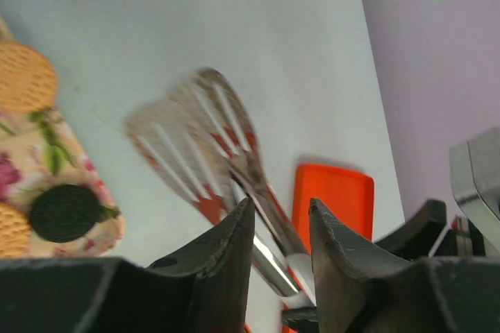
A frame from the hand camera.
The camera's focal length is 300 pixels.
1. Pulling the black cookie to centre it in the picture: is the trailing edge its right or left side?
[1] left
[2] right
[1] left
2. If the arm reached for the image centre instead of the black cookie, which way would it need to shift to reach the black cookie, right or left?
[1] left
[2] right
[1] left
